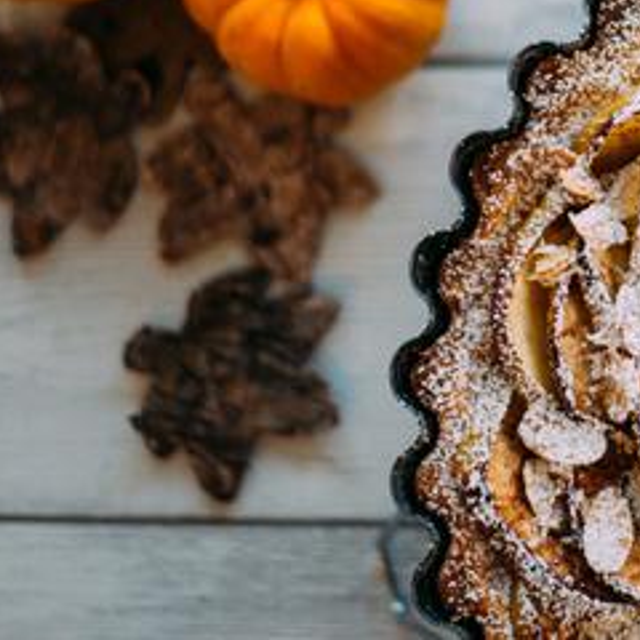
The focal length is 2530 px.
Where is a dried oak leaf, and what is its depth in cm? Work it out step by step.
Location: (233, 374)
Edges: (164, 457), (308, 286)
Size in the image = sqrt((308 - 164)^2 + (457 - 286)^2) = 224 px
Physical size: about 6.2 cm
Distance from the camera = focal length * physical size / size in the image = 2530 * 6.2 / 224 = 70.0 cm
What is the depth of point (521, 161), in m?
0.574
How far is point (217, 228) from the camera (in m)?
0.703
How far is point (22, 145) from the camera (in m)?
0.711
